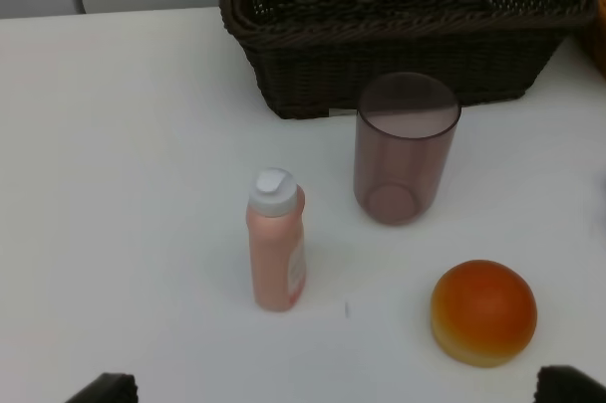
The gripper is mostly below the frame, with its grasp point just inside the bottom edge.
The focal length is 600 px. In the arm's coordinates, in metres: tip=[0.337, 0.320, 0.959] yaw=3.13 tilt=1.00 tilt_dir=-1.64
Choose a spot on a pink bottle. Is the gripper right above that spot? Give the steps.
Pink bottle: pixel (275, 244)
Spot straight below the gripper: below the picture
Gap right in the picture ≈ -0.012 m
Gap up in the picture ≈ 0.153 m
Picture right, in the arm's axes = (cos(yaw), sin(yaw)) = (cos(3.13), sin(3.13)) = (-1.000, 0.012)
Picture up, in the arm's axes = (-sin(yaw), cos(yaw)) = (-0.012, -1.000)
Move = gap right · picture right + gap up · picture up = -0.012 · (-1.000, 0.012) + 0.153 · (-0.012, -1.000) = (0.010, -0.153) m
New position = tip + move = (0.337, 0.320) + (0.010, -0.153) = (0.347, 0.167) m
Distance to move = √(0.010² + (-0.153)²) = 0.153 m
Lined up (within 0.02 m)? 0.153 ≥ 0.02, so no
